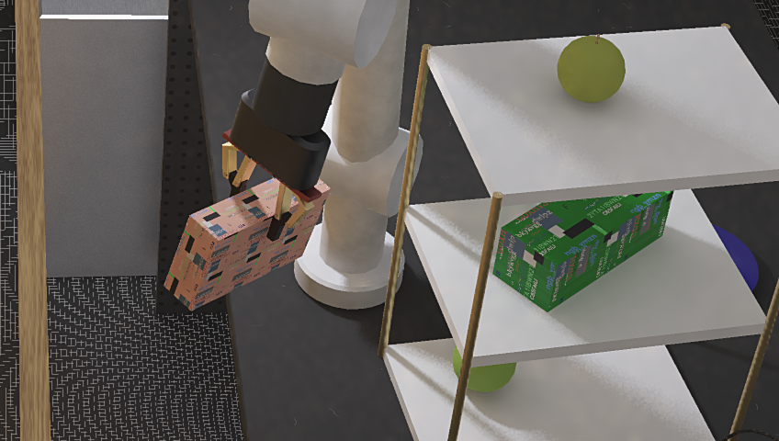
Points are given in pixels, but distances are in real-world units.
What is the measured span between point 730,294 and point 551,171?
0.32 metres

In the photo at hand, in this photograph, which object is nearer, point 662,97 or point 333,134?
point 662,97

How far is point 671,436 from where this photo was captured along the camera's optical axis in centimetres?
218.7

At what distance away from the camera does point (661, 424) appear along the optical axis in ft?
7.22

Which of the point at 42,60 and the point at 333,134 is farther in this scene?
the point at 42,60

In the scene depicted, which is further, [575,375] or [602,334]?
[575,375]

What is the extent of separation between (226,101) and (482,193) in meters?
0.36

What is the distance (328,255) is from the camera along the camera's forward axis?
2303 mm

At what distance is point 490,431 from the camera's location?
85.15 inches

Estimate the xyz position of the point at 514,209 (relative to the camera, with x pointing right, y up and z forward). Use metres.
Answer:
(0.135, 0.011, 2.130)

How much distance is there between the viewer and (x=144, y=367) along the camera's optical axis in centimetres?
332.6

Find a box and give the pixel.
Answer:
[236, 243]

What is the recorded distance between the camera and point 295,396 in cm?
219.2

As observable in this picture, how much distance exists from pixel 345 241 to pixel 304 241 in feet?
0.78

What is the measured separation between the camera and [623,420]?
2.20m

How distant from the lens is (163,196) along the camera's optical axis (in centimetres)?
325.9

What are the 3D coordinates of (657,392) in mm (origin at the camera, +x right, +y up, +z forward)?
(303, -195, 2238)

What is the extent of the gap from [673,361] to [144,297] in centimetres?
138.3
